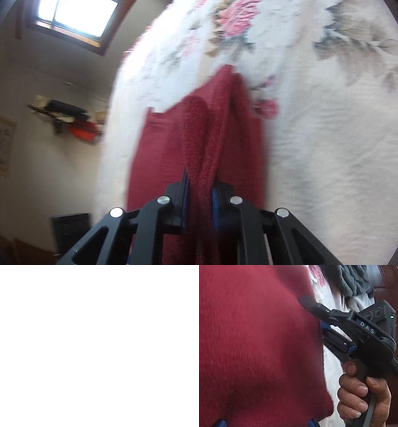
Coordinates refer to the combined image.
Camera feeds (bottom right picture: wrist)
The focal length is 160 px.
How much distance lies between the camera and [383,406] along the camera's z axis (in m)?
0.213

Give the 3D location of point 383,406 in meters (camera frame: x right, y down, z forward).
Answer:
(0.134, 0.082, 0.213)

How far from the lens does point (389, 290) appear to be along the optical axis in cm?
98.5

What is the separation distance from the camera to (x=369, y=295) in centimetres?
92.0

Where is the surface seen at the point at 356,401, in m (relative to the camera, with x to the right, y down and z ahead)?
(0.080, 0.070, 0.201)

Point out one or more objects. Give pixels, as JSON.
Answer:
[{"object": "red garment", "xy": [219, 336]}]

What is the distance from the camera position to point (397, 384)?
2.937ft

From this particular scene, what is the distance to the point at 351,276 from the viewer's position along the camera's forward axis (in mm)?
701

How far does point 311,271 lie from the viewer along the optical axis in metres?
0.491

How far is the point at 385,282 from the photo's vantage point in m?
0.998

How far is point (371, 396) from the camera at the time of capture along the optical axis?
20.5 centimetres
